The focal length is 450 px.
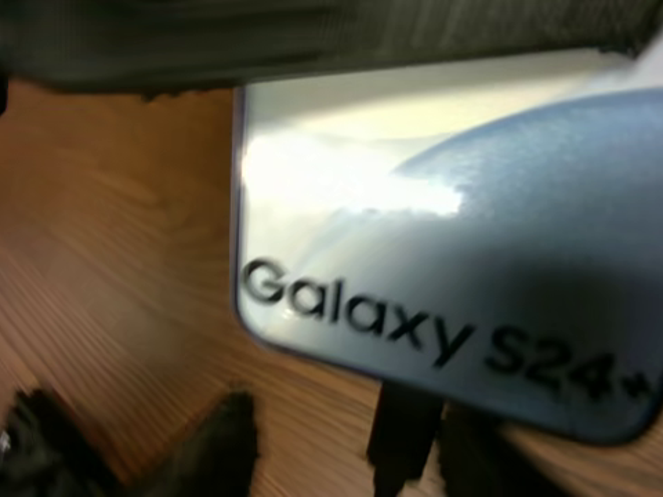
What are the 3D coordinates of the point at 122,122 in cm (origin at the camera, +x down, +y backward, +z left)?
(-11.2, -40.7, 18.5)

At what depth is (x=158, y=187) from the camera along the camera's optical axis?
0.370 meters

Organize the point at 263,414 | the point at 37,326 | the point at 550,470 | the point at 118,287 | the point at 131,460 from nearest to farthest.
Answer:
the point at 550,470 < the point at 263,414 < the point at 131,460 < the point at 118,287 < the point at 37,326

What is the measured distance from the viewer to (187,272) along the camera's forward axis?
0.339 m

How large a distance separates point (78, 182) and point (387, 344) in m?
0.436

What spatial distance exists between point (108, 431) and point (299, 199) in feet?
1.193

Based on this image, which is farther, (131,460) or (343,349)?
(131,460)

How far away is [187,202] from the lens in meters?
0.350

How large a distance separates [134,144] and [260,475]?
0.286 meters

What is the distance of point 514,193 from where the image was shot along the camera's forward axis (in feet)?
0.197

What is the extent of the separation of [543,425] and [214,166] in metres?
0.312

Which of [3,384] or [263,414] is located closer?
[263,414]

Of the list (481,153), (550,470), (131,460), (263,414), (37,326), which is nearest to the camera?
(481,153)

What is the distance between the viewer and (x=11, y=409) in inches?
15.26

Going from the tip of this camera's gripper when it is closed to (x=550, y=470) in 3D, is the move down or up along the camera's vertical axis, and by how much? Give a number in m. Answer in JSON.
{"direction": "down", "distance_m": 0.070}

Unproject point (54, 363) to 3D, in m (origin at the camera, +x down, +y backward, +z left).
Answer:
(0.101, -0.404, 0.241)

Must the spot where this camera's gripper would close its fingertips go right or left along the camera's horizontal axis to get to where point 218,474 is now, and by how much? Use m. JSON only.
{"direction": "left", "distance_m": 0.021}

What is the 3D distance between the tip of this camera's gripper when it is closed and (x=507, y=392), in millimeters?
36

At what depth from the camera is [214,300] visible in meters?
0.322

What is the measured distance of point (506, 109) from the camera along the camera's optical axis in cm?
5.8

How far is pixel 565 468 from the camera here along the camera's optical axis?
20.0 centimetres

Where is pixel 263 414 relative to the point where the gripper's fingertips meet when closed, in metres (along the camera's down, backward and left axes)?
(0.071, -0.193, 0.048)

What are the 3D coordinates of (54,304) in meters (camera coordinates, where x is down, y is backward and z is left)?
(0.050, -0.417, 0.249)

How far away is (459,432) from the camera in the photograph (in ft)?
0.245

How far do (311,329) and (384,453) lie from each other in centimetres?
2.9

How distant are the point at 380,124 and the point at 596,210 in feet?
0.103

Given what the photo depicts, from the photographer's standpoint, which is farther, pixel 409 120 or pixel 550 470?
pixel 550 470
